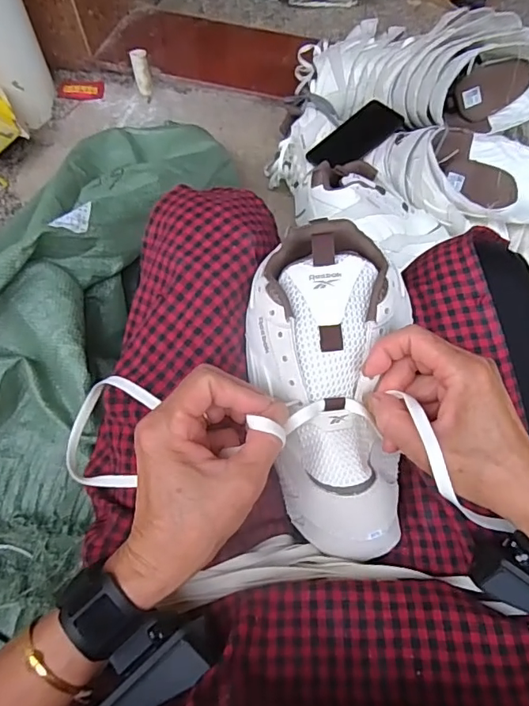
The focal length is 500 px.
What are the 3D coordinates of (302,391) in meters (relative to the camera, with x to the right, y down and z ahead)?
(0.026, 0.026, 0.336)

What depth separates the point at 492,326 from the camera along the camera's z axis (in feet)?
1.17

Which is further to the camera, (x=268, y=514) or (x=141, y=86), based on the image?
(x=141, y=86)

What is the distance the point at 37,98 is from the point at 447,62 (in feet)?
2.55

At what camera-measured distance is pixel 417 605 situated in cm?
31.0

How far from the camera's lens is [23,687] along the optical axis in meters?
0.27

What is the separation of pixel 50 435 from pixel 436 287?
15.43 inches

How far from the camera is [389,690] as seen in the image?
0.29 m

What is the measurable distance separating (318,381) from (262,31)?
1.03 meters

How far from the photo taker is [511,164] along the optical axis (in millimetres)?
748

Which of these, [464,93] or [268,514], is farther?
[464,93]

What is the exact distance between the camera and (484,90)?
29.96 inches

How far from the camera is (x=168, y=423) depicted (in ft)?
0.94

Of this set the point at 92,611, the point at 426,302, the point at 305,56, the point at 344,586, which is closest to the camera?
the point at 92,611

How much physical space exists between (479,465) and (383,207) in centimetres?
48.9

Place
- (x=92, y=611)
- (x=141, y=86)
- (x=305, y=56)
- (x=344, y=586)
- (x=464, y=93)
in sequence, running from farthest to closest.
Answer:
(x=141, y=86) → (x=305, y=56) → (x=464, y=93) → (x=344, y=586) → (x=92, y=611)

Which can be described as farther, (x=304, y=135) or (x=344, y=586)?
(x=304, y=135)

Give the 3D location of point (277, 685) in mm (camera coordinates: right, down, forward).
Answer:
(8, 186, 285)

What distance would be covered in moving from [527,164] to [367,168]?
24.9 centimetres

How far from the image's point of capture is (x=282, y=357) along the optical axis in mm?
340

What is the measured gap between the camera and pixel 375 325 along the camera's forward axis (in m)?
0.34

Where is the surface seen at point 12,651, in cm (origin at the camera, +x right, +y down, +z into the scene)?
(-13.7, 16.3, 28.6)

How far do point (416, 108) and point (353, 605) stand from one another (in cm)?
74.5
